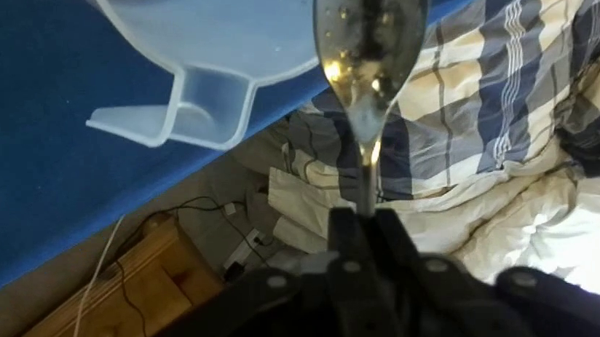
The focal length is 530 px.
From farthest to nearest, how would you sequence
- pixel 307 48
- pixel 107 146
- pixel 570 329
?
pixel 107 146 → pixel 307 48 → pixel 570 329

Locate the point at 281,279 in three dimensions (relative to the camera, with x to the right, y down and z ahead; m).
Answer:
(-0.004, 0.025, 0.119)

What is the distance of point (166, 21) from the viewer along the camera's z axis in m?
0.247

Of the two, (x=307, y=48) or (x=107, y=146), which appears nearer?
(x=307, y=48)

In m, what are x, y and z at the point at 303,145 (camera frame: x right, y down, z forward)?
(0.006, -0.045, 1.081)

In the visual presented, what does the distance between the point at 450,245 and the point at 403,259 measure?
0.907 m

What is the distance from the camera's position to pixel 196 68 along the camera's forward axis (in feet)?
0.589

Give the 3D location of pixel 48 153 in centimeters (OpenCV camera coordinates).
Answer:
(-13.4, -0.8, 27.8)

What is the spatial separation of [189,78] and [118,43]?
0.397 ft

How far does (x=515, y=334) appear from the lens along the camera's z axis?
9.6 cm

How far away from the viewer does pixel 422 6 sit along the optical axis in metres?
0.166

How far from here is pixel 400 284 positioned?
13.4 centimetres

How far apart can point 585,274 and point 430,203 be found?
0.422 metres

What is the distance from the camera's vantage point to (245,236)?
70.45 inches

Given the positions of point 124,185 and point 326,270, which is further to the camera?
point 124,185

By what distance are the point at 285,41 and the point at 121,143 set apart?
0.133 m

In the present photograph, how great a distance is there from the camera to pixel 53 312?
4.391ft

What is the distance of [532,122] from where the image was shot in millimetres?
928

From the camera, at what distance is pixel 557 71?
0.895 m

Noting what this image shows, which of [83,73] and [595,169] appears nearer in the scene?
[83,73]

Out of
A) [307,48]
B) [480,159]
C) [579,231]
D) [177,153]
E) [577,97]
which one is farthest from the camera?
[579,231]

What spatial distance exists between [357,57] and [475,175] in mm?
804

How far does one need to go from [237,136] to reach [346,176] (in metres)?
0.816
